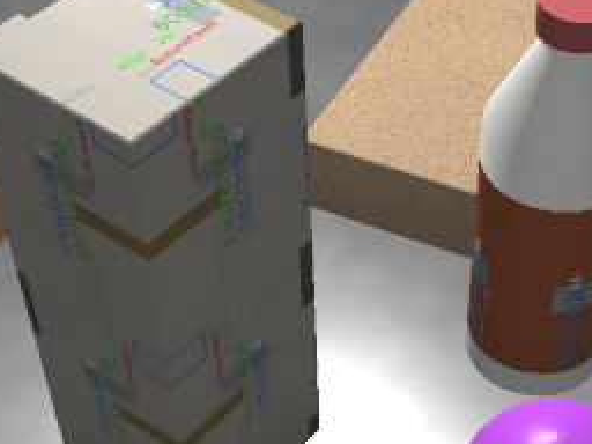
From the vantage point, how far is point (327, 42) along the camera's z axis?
0.79 meters

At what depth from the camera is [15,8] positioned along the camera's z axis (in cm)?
81.6

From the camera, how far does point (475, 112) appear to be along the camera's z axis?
0.67 metres

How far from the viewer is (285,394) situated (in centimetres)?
53.9

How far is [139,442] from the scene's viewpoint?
51.3cm

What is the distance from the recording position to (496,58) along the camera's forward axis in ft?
2.29
